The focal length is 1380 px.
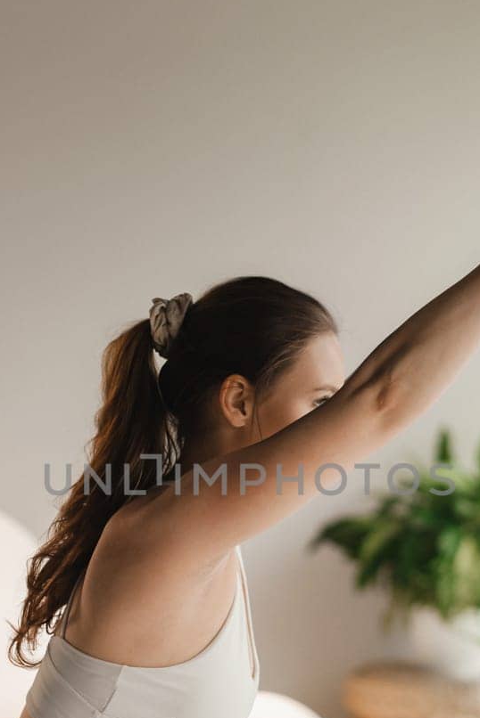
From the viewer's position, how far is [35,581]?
4.78 feet

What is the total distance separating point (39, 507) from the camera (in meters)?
4.56

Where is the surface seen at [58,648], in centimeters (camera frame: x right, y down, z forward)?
(-17, 27, 129)

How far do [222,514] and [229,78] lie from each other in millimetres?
3553

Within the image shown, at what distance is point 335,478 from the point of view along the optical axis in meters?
4.26

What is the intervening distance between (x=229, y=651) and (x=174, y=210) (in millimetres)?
3380

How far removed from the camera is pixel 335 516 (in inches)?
177

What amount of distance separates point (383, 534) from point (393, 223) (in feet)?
3.45

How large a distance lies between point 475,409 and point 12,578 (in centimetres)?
171

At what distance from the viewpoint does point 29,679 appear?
3.48 meters

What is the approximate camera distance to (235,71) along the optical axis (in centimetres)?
457

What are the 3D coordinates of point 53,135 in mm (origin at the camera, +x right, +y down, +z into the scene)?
(-609, -728, 4592)

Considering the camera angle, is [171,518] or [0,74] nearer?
[171,518]

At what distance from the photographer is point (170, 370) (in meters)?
1.46

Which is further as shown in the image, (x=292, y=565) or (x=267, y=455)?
(x=292, y=565)

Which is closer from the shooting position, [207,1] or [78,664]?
[78,664]

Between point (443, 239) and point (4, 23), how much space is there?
160 cm

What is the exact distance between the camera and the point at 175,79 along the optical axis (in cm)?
458

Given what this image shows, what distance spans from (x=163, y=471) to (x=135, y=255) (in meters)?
3.21

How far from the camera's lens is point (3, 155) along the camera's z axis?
4.59 meters

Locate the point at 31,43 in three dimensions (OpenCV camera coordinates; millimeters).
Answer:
(-680, -1028, 4606)
